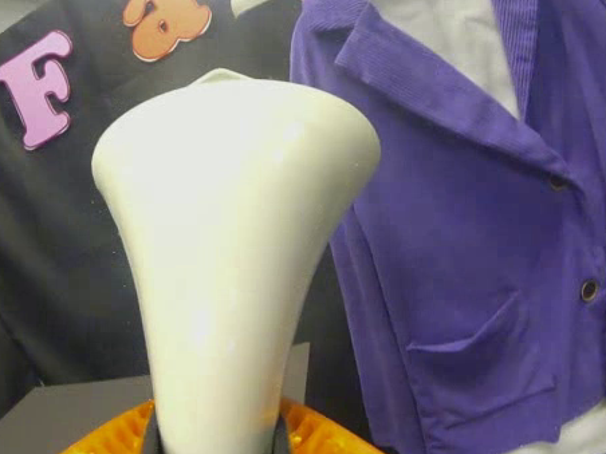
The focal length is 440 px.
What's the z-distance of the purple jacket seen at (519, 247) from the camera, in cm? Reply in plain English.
It's 37.7 cm away.
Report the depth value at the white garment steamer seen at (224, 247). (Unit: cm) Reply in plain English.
I'd estimate 10.9 cm.
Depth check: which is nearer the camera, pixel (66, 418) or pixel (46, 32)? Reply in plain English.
Closer: pixel (66, 418)
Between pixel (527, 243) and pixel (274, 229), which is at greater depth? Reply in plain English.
Pixel (527, 243), I'd say.
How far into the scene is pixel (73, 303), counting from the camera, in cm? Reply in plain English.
The depth is 99.4 cm.
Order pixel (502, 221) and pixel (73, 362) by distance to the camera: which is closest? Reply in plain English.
It's pixel (502, 221).
